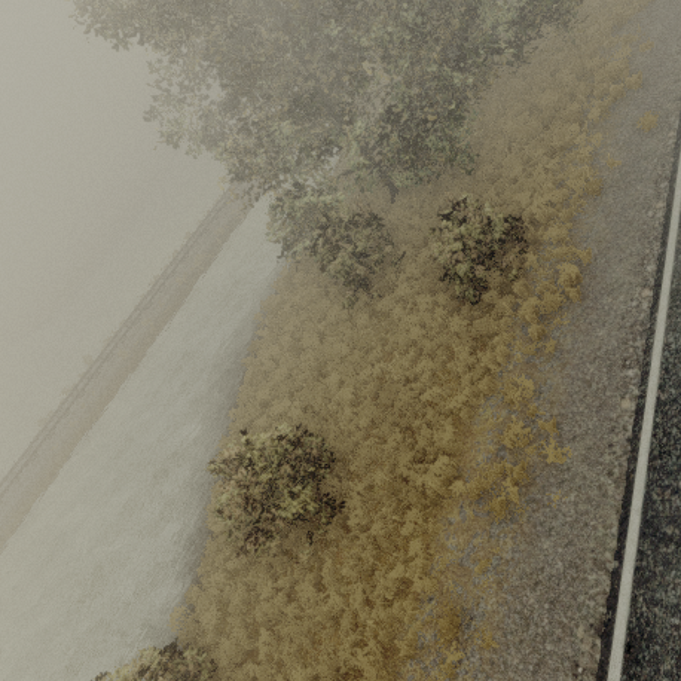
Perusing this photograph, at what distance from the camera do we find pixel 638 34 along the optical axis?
17373 mm

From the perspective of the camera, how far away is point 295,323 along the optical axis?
64.8ft

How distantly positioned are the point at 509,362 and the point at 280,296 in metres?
12.6

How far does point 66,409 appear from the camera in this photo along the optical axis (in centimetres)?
2969

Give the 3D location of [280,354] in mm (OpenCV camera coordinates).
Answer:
(-2410, 608, 19491)

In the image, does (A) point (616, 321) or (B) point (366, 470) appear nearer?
(A) point (616, 321)

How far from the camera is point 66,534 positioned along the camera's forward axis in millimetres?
22159

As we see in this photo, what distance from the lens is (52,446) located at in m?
27.9

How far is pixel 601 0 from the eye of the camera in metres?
20.7

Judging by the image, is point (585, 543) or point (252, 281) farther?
point (252, 281)

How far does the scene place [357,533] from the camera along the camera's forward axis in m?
11.3

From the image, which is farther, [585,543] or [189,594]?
[189,594]

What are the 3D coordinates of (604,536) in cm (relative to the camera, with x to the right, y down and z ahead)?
(471, 349, 812)

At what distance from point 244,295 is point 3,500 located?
17556 millimetres

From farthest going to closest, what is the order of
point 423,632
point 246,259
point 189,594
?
point 246,259
point 189,594
point 423,632

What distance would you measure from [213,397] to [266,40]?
1387cm

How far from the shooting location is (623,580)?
7438 mm

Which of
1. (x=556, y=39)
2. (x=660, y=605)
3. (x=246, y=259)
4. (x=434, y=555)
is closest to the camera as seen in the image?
(x=660, y=605)

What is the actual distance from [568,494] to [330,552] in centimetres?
589

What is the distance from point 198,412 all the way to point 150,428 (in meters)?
3.72
